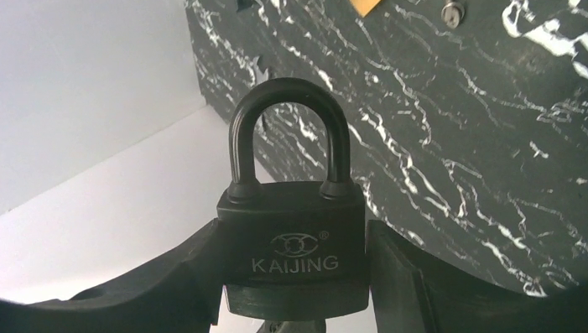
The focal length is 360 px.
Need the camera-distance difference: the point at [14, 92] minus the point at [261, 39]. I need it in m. 0.087
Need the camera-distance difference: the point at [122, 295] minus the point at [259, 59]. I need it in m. -0.477
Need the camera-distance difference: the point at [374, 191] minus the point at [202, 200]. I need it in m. -0.336
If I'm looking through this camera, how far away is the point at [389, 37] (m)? 0.328
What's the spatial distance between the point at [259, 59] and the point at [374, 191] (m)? 0.258
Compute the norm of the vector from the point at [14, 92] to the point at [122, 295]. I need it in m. 0.691
